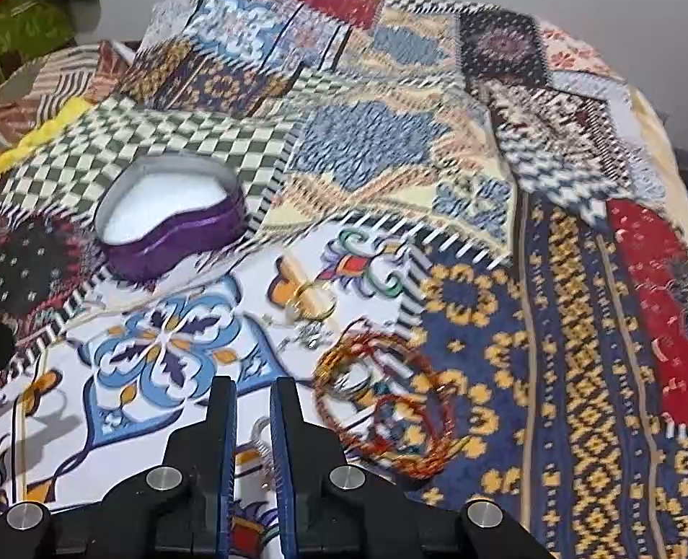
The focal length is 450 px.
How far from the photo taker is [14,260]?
0.255 meters

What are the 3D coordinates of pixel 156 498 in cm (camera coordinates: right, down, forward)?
(-3.2, 4.0, 6.8)

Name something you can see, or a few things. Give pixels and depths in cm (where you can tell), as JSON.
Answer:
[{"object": "silver ring", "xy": [259, 448]}, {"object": "bedspread", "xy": [584, 311], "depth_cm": 23.6}]

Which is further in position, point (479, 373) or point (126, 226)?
point (126, 226)

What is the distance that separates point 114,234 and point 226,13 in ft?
1.432

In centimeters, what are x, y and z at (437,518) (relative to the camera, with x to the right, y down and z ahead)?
(1.9, 4.2, 7.2)

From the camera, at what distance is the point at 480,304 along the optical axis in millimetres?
221

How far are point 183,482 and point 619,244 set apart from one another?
1.063ft

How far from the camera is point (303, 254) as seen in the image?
22.8 cm

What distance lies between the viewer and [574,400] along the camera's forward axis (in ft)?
0.622

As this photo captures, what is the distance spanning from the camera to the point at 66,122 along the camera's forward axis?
49.4cm

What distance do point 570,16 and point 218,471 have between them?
1566 millimetres

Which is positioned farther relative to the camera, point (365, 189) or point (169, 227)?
point (365, 189)

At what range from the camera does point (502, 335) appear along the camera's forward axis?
0.206 m

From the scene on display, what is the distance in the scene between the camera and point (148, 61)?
512 millimetres

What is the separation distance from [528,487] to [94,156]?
38.6cm

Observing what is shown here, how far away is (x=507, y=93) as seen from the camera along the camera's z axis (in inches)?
22.01

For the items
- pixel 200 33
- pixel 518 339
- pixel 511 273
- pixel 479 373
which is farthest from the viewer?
pixel 200 33
